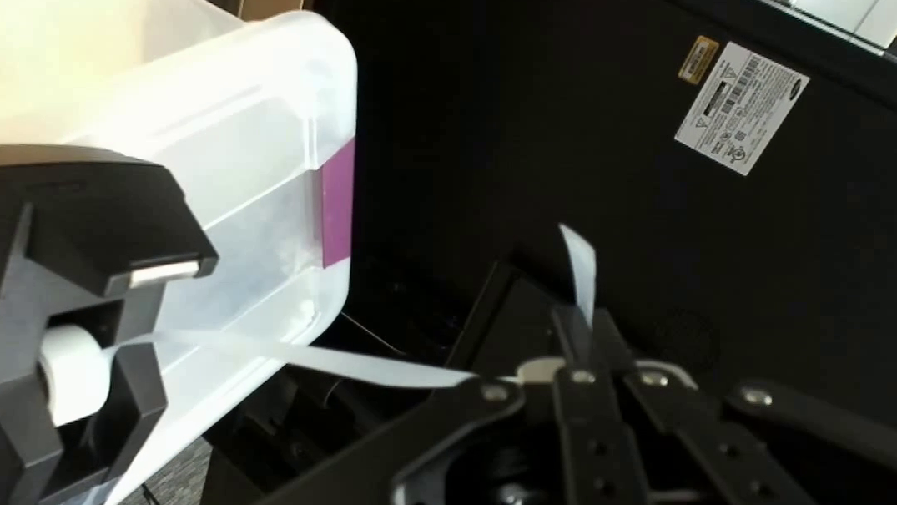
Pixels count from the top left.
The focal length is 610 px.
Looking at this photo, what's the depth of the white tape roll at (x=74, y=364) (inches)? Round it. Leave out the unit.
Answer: 9
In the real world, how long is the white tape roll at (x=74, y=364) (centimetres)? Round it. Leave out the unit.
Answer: 4
